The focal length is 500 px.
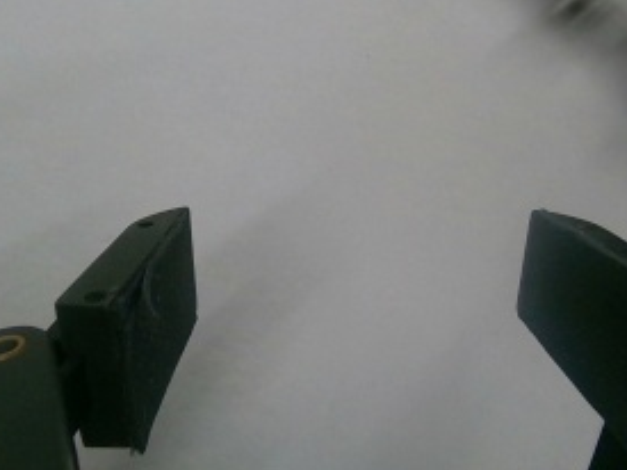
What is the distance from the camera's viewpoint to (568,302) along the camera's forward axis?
89 mm

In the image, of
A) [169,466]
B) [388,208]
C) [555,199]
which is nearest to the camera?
[169,466]

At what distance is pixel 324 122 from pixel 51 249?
4.34 inches

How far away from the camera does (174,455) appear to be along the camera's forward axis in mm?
124

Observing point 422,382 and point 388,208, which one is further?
point 388,208

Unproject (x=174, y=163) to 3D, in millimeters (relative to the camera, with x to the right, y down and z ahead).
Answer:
(-46, -24, 162)

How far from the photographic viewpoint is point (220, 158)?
0.559 feet

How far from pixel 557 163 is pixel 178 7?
0.190m

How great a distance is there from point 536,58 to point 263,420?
256 millimetres

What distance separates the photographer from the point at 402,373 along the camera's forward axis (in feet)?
0.526

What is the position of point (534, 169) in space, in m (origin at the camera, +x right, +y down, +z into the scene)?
(0.106, -0.031, 0.237)

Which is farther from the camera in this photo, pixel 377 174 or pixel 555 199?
pixel 555 199

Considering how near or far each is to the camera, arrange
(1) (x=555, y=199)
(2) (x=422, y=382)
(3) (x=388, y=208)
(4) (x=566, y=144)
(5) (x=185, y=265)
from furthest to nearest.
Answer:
(4) (x=566, y=144), (1) (x=555, y=199), (3) (x=388, y=208), (2) (x=422, y=382), (5) (x=185, y=265)

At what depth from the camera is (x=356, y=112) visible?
0.207 metres

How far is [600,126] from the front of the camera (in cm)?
27.9

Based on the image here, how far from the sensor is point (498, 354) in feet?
0.587

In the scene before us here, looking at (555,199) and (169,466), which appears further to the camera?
(555,199)

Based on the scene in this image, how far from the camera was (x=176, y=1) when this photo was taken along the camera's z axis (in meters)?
0.195

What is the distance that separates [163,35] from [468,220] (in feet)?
0.459

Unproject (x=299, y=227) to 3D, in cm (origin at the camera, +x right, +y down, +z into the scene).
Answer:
(-0.5, -0.3, 17.0)

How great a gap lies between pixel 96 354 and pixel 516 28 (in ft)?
0.992

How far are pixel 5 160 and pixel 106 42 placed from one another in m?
0.059

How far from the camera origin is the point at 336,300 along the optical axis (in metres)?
0.163
